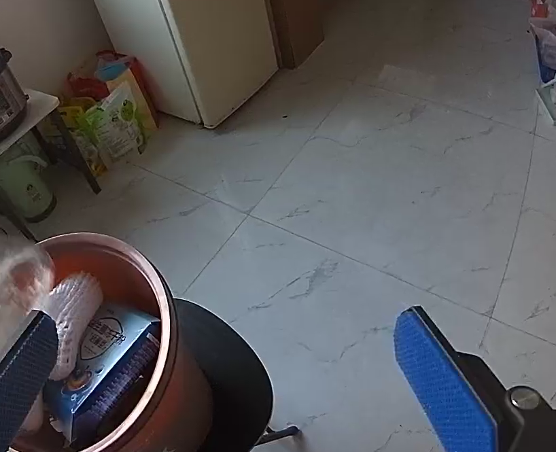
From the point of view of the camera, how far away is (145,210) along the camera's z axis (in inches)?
55.04

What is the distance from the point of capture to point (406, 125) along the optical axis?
4.856ft

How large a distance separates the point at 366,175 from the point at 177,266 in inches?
26.44

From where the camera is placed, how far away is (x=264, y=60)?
5.424 ft

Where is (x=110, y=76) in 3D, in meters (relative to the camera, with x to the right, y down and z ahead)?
(-0.645, -0.581, 1.465)

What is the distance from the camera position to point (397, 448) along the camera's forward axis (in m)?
0.84

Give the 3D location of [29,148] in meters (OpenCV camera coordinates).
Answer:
(-0.913, -0.277, 1.335)

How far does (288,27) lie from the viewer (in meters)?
1.64

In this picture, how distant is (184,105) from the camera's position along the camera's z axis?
154.7 centimetres

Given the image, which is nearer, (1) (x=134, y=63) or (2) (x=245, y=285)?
(2) (x=245, y=285)

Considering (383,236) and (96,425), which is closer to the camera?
(96,425)

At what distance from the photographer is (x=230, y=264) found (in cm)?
121.8

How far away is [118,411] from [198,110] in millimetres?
1306

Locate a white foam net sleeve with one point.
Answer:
(75, 311)

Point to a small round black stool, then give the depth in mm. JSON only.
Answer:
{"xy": [232, 386], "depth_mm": 569}

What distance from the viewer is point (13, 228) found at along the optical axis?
140.0 centimetres

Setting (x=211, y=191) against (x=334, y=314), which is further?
(x=211, y=191)

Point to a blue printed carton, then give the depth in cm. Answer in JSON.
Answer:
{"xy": [109, 352], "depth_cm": 40.3}

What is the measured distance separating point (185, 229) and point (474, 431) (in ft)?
4.26

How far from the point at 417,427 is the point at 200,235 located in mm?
847
